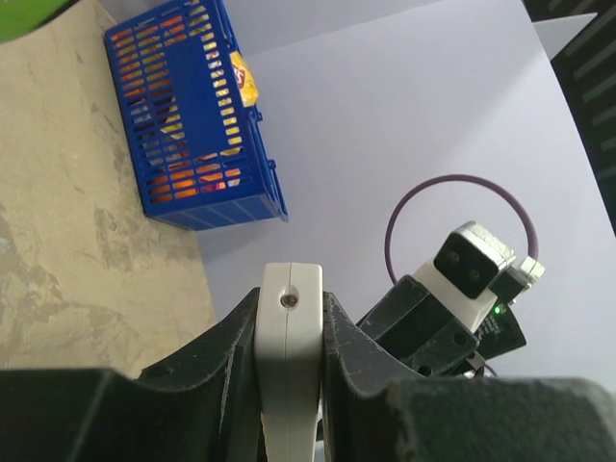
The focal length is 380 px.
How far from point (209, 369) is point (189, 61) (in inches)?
24.71

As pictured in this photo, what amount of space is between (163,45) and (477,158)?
0.684 metres

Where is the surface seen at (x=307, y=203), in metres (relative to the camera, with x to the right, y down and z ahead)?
(-0.015, -0.070, 0.866)

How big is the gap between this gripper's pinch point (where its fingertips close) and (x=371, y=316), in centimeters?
12.0

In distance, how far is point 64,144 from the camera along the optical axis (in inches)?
16.61

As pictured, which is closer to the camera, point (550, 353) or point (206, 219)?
point (206, 219)

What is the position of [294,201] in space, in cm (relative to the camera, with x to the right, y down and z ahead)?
(-4.6, -7.5, 86.8)

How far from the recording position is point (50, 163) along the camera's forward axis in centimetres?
38.9

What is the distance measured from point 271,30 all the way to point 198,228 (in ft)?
1.607

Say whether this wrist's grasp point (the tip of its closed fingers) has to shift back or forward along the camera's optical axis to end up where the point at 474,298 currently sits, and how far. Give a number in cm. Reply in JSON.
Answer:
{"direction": "forward", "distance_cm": 11.6}

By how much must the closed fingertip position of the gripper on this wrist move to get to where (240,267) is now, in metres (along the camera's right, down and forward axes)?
(-0.160, 0.051, 0.704)

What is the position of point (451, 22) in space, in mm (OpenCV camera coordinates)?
(340, -521, 915)

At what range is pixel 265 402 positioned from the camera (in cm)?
12.2

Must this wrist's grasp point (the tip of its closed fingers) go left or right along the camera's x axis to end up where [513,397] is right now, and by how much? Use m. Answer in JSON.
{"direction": "right", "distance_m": 0.025}

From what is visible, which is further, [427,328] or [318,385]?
[427,328]

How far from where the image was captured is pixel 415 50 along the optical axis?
2.987 ft

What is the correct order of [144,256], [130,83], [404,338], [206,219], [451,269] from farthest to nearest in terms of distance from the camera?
[206,219] → [130,83] → [144,256] → [451,269] → [404,338]

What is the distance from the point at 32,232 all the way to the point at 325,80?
74.2 centimetres

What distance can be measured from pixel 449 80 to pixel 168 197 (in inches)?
27.67

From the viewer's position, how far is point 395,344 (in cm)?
25.0

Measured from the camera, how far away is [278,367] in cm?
10.8

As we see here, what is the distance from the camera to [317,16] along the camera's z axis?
85.8 cm

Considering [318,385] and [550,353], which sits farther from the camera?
[550,353]

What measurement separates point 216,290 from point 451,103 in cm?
70.1

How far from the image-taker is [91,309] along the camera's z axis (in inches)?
15.41

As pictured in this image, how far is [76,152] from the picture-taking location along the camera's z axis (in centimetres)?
44.5

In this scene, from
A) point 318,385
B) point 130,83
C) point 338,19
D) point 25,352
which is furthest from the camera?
point 338,19
